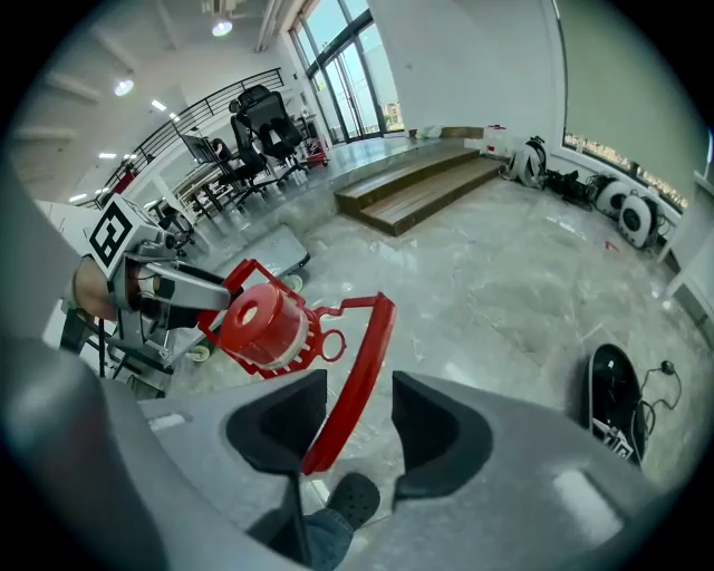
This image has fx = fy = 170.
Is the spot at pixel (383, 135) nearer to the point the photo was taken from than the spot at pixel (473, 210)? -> Nope
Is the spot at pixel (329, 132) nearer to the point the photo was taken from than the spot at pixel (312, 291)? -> Nope
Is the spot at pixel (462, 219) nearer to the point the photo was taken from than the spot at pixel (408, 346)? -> Nope
